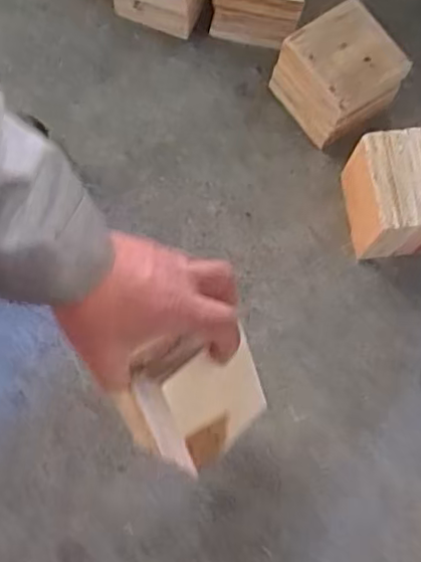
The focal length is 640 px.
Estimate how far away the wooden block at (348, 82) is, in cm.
66.3
